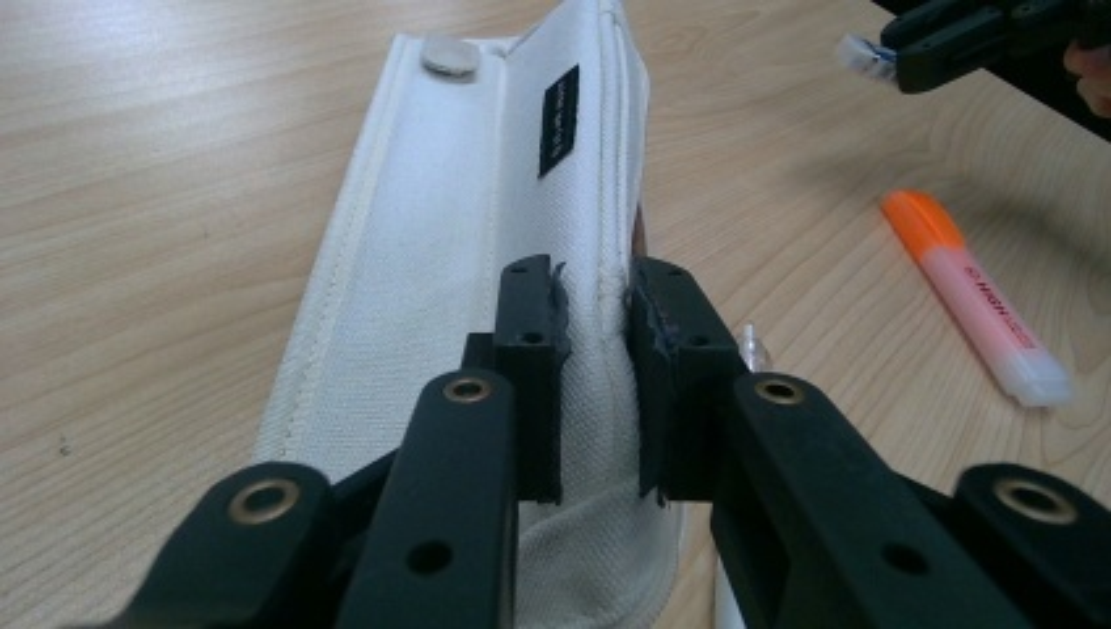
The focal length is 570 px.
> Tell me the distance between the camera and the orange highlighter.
Approximately 23.2 cm.
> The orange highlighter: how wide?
Around 2.3 cm across.
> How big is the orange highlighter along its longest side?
That's around 12.4 cm.
